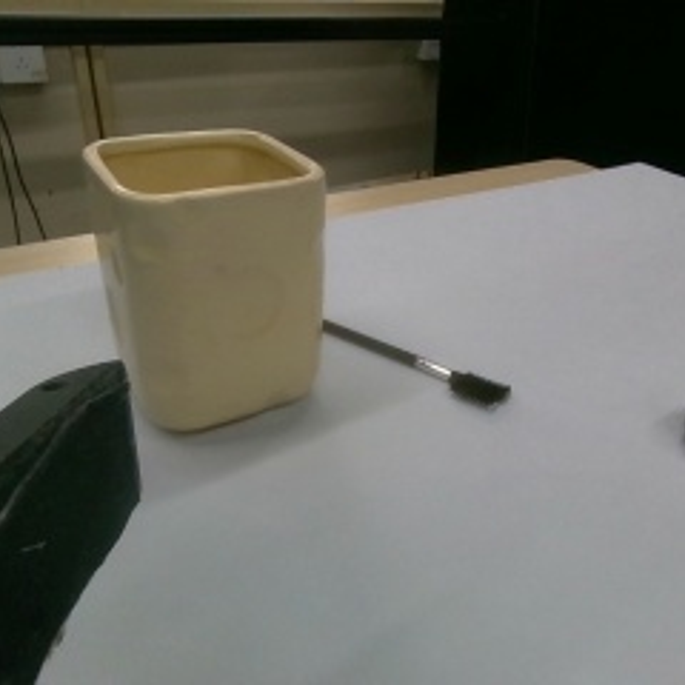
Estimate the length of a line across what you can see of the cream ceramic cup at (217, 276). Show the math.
Physical span ≈ 12.9 cm
Edge pixels: (199, 133), (235, 416)
Span in pixels = √((235 − 199)² + (416 − 133)²) = 285 px
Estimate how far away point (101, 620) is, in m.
0.20
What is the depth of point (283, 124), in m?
1.62
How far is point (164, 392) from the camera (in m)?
0.25
